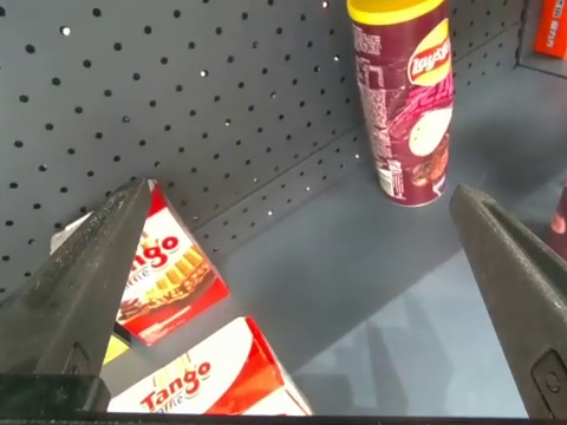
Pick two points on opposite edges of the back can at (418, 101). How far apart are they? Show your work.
Actual size ≈ 7.5 cm
Edge pixels: (362, 104), (452, 100)
Apparent size = √((452 - 362)² + (104 - 100)²) = 90 px
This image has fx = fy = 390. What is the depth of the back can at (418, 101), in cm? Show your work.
Distance from the camera = focal length · actual size / apparent size = 390 · 7.5 / 90 = 32.5 cm
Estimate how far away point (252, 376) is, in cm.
18.2
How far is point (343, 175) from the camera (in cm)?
45.8
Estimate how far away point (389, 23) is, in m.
0.264
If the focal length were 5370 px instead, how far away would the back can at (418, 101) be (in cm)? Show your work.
Distance from the camera = focal length · actual size / apparent size = 5370 · 7.5 / 90 = 447.5 cm
